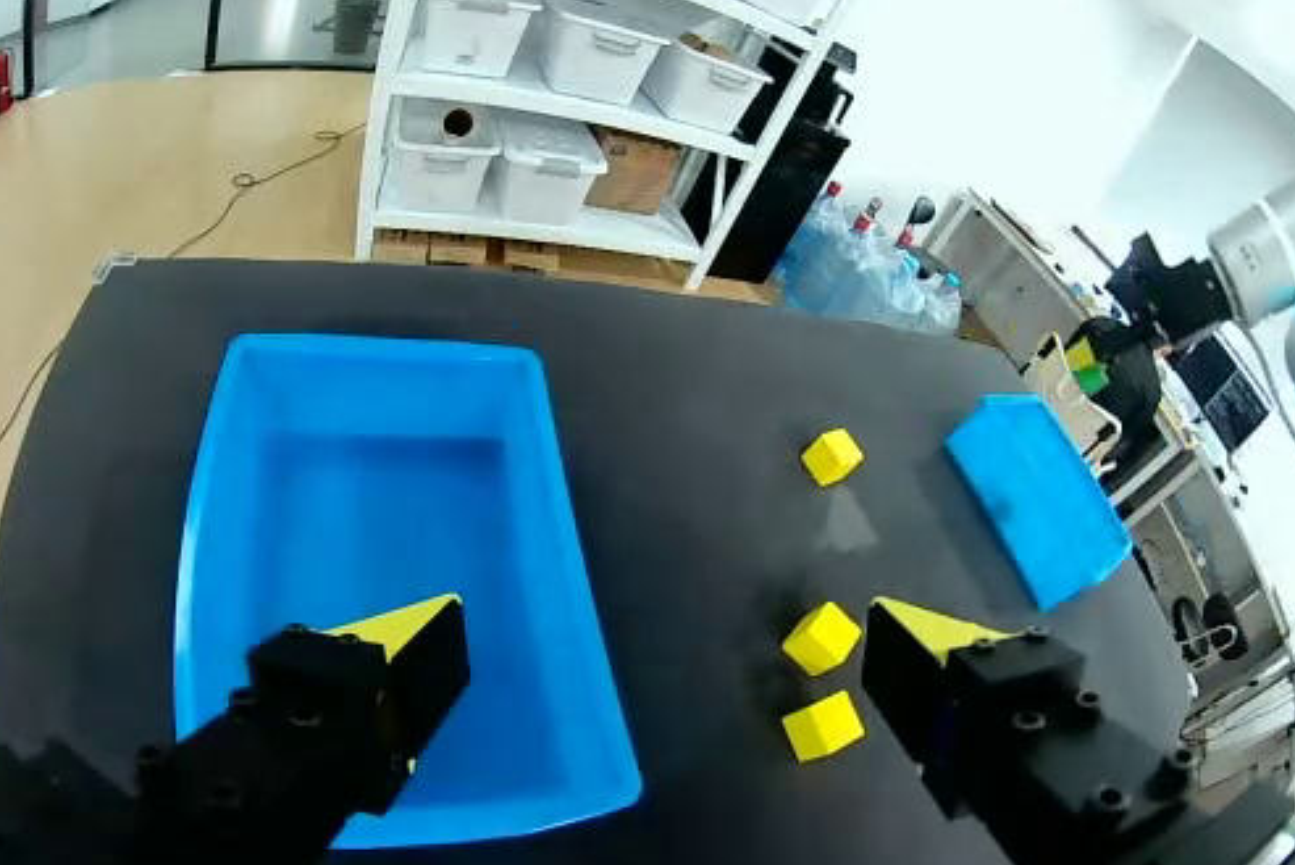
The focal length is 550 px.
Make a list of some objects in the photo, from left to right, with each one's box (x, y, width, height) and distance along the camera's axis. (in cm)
blue plastic tray: [173, 334, 468, 515]; 26.4 cm
cardboard box: [370, 229, 58, 37]; 143.2 cm
white storage bin: [386, 100, 113, 113]; 128.7 cm
cardboard box: [428, 234, 61, 32]; 150.1 cm
white storage bin: [494, 113, 115, 110]; 141.1 cm
cardboard box: [502, 239, 58, 34]; 162.3 cm
cardboard box: [583, 126, 97, 90]; 167.6 cm
white storage bin: [644, 39, 128, 95]; 134.0 cm
yellow cube: [783, 602, 79, 74]; 29.2 cm
yellow cube: [783, 691, 81, 71]; 25.2 cm
yellow cube: [801, 429, 63, 57]; 40.9 cm
blue plastic tray: [946, 394, 184, 219]; 43.6 cm

